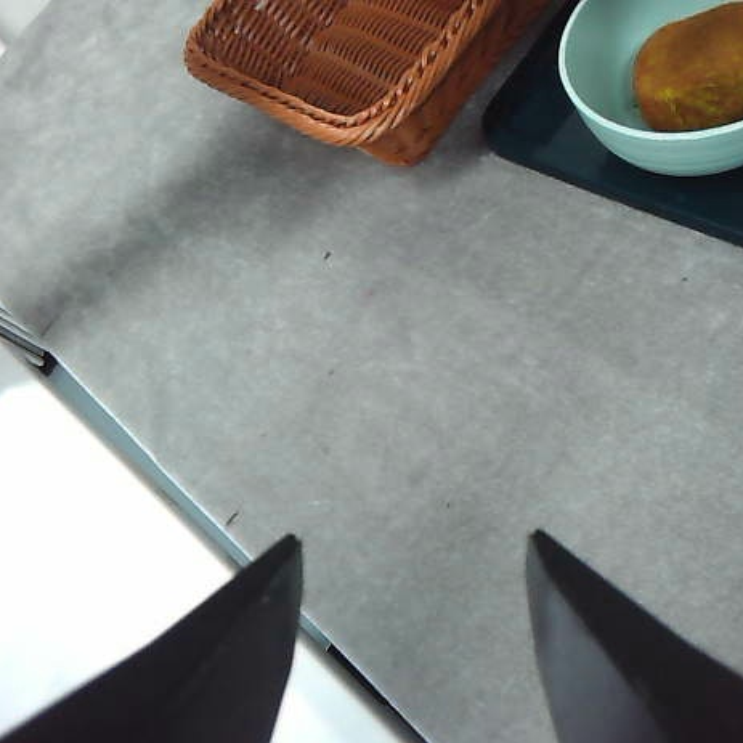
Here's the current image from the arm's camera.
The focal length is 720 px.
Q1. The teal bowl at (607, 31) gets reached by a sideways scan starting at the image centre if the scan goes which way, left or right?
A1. Right

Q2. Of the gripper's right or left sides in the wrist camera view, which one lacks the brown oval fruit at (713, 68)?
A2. Left

